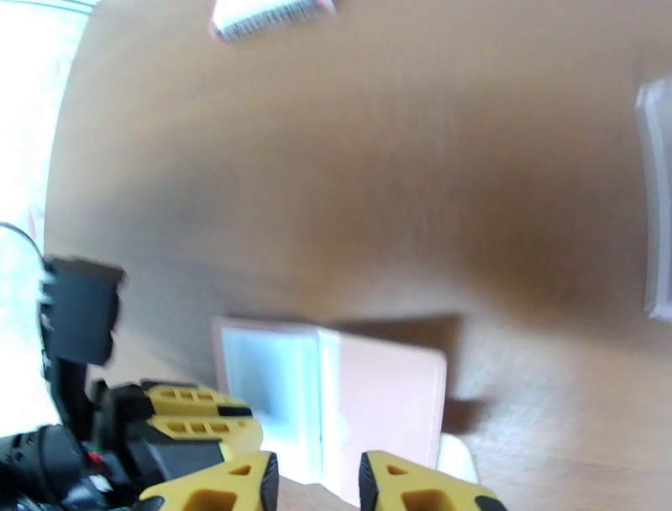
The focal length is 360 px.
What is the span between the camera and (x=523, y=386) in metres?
0.145

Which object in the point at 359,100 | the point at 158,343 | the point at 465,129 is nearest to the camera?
the point at 465,129

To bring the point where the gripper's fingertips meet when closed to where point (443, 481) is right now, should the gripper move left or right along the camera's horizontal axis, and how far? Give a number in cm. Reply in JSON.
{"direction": "right", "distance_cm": 2.4}

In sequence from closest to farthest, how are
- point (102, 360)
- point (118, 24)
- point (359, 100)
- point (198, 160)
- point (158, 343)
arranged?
1. point (102, 360)
2. point (359, 100)
3. point (198, 160)
4. point (158, 343)
5. point (118, 24)

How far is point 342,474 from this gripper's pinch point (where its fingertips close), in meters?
0.130

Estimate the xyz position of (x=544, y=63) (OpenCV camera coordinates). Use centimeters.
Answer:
(10.7, -10.7, 12.2)

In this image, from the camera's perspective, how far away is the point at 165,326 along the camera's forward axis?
26.7cm

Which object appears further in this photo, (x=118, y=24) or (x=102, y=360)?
(x=118, y=24)

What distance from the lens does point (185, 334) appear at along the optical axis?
0.833 ft

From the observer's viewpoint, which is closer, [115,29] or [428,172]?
[428,172]

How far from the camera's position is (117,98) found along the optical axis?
297mm

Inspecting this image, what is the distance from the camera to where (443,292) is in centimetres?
16.2

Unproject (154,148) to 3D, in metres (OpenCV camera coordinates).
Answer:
(-0.148, -0.112, 0.259)

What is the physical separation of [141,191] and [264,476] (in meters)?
0.276

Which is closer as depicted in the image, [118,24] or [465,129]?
[465,129]

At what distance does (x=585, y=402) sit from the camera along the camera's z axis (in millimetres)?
129

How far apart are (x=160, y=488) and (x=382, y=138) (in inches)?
6.80

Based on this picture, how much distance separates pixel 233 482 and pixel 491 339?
13.0 cm

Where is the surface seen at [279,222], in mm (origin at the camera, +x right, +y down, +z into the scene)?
(-29, -33, 203)

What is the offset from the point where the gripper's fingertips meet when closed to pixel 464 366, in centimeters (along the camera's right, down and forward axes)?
(6.3, -0.7, 6.9)

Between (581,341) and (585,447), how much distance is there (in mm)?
60

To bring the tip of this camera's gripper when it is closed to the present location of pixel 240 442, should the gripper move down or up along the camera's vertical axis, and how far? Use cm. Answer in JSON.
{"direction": "down", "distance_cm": 3.2}

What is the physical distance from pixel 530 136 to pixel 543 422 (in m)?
0.138

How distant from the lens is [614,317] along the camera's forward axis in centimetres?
12.0

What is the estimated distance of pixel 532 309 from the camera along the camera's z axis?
0.464 feet

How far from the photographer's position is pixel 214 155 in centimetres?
22.4

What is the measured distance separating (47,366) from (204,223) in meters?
0.145
